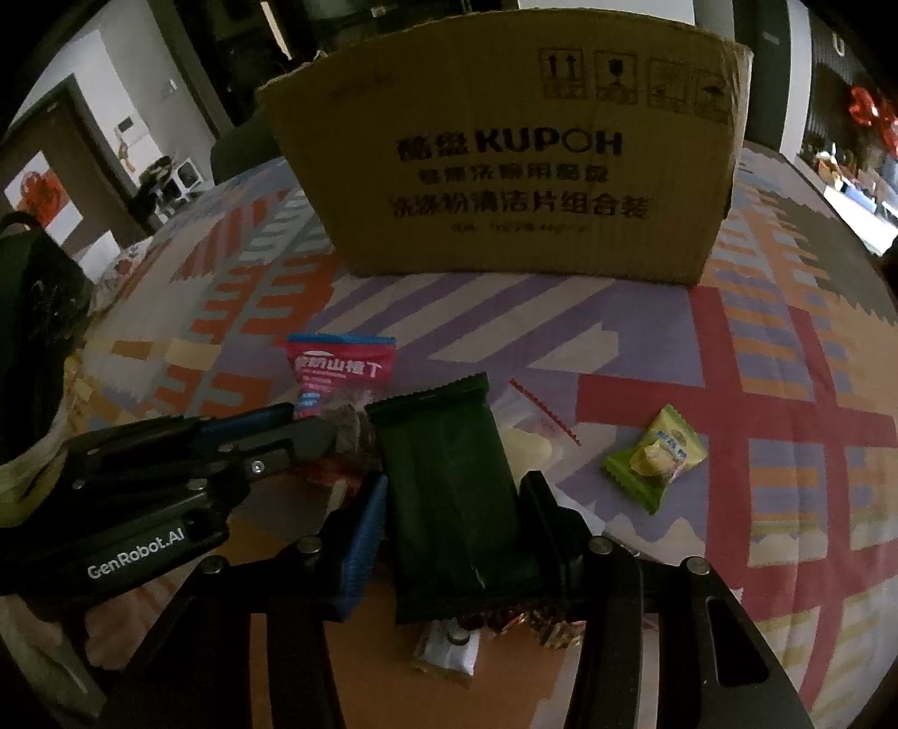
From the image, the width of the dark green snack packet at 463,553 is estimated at 44 mm.
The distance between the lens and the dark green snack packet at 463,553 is 100 mm.
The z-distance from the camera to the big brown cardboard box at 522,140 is 120 mm.
